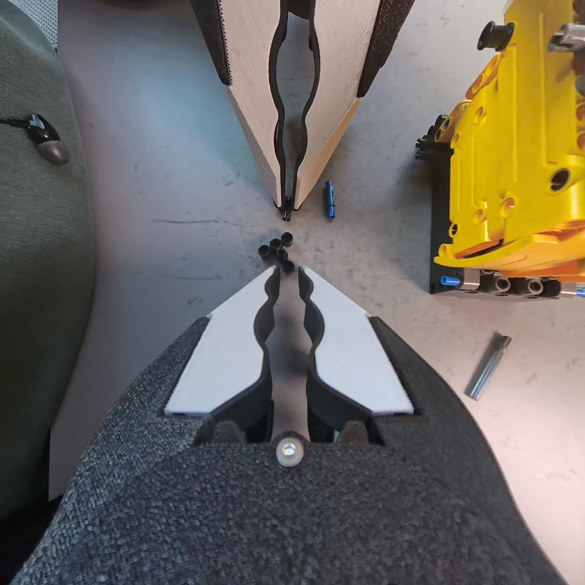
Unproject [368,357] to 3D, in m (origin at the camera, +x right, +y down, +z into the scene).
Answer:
(0.024, 0.021, 0.079)

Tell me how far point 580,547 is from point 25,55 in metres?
0.408

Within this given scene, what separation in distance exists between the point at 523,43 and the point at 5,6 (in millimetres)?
271

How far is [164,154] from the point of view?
165mm

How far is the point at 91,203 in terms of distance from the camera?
162 mm

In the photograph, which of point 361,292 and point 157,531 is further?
point 361,292

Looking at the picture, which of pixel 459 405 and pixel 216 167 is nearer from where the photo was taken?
pixel 459 405

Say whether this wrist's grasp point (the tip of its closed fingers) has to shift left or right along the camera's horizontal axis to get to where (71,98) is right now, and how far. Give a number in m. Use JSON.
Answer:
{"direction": "left", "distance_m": 0.152}

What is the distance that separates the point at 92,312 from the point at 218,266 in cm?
8.5

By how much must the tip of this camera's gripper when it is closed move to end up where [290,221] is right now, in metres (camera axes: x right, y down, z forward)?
(-0.001, -0.032, 0.009)

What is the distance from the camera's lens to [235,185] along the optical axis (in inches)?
6.44

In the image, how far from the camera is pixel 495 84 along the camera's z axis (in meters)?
0.101

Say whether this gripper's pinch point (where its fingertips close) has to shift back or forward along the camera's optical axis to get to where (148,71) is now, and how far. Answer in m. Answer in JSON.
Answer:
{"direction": "forward", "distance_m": 0.018}

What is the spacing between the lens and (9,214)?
0.114 metres

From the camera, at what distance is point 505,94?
8.7 cm

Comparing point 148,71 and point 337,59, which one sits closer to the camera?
point 337,59

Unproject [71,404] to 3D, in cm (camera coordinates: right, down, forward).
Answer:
(-13.4, 6.8, 14.9)

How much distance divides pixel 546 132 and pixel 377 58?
7.1 centimetres

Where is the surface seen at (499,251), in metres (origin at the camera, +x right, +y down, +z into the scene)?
(0.070, -0.014, 0.083)

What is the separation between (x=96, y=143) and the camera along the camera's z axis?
166 mm

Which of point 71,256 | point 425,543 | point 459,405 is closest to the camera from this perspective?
point 425,543

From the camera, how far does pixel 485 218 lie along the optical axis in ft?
0.337

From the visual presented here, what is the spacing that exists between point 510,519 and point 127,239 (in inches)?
7.96

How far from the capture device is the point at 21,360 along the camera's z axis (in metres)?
0.127

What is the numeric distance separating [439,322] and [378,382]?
0.356 ft

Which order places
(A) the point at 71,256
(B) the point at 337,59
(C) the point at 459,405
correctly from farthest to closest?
1. (A) the point at 71,256
2. (B) the point at 337,59
3. (C) the point at 459,405

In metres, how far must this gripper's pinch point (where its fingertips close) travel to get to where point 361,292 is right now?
0.046
